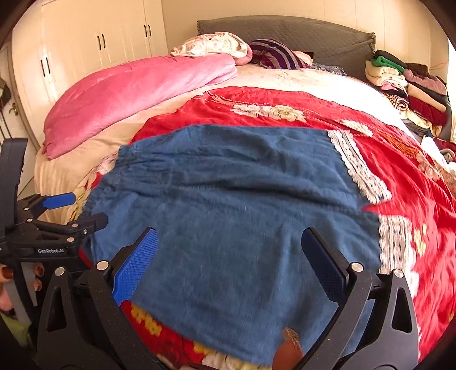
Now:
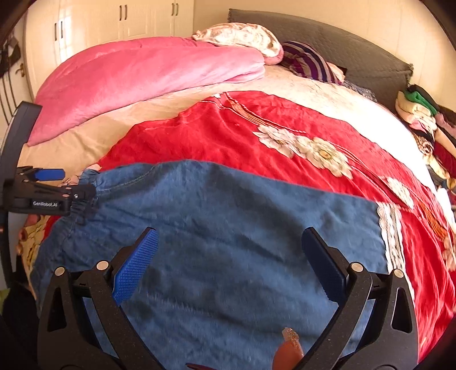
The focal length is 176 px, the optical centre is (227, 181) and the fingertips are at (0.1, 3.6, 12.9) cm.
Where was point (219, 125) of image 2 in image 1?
[206, 109]
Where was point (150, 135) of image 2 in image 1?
[162, 120]
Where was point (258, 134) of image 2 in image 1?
[233, 110]
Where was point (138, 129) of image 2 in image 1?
[153, 120]
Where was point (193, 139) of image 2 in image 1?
[191, 117]
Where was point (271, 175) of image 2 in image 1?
[242, 125]
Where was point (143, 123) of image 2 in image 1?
[154, 116]
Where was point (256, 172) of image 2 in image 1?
[232, 125]
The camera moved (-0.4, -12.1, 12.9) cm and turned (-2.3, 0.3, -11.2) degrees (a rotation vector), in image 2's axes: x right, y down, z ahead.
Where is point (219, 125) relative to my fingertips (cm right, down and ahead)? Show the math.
In image 1: (206, 109)
Lens distortion: too large to triangulate
Depth by eye ≈ 31.7 cm
Right of the camera ≈ -1.4 cm
Down from the camera ≈ -10.5 cm
From the fingertips = (right, down, depth) - fingertips = (-1.4, -10.5, 31.7) - (0.1, 3.6, 12.9) = (-1.5, -14.1, 18.8) cm
Between the fingers? no
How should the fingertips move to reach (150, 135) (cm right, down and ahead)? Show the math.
In image 1: (162, 120)
Lens distortion: too large to triangulate
Depth by eye ≈ 25.9 cm
Right of the camera ≈ -12.6 cm
Down from the camera ≈ -7.6 cm
From the fingertips = (right, down, depth) - fingertips = (-12.6, -7.6, 25.9) - (0.1, 3.6, 12.9) = (-12.7, -11.2, 13.0) cm
Between the fingers? no
